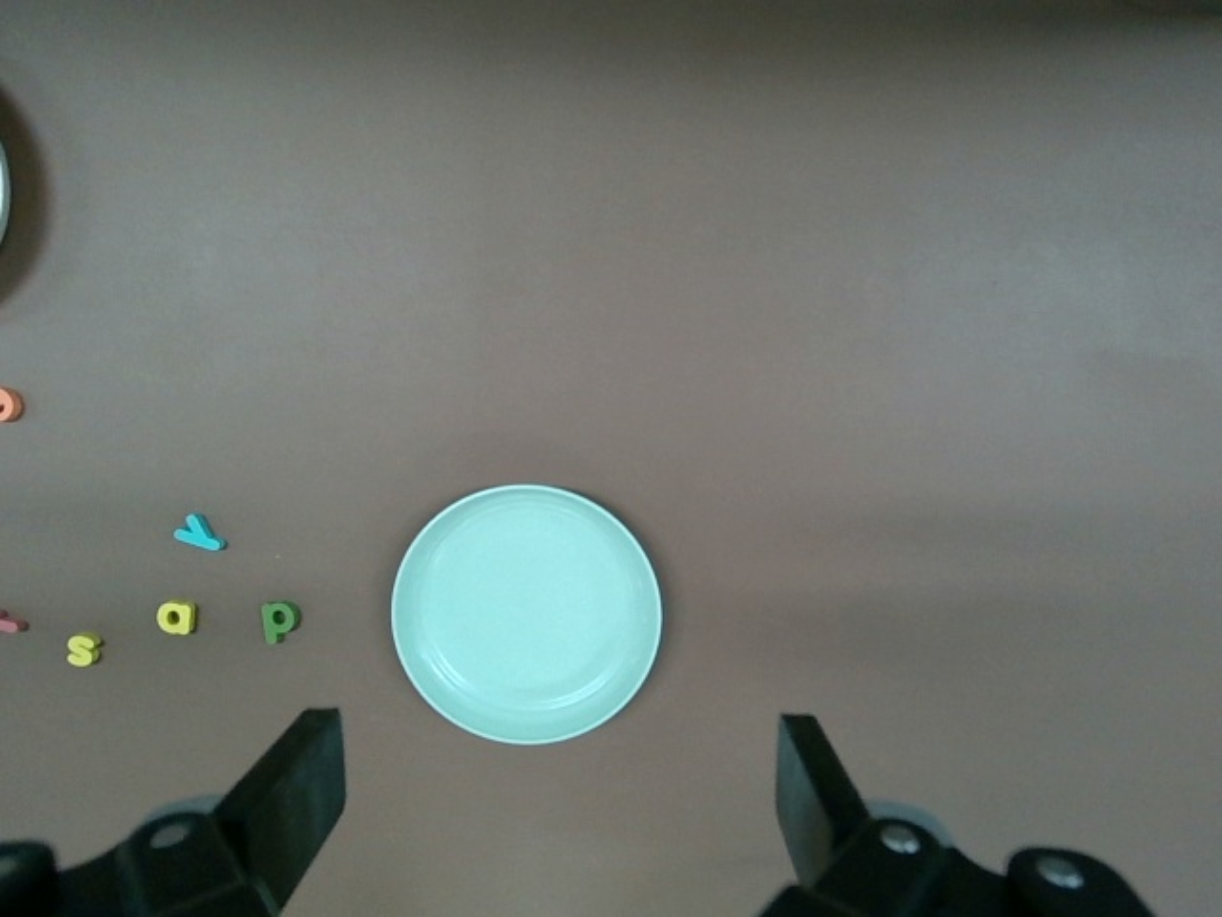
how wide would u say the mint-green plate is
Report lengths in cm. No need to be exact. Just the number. 20
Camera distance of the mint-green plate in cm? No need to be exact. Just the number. 56
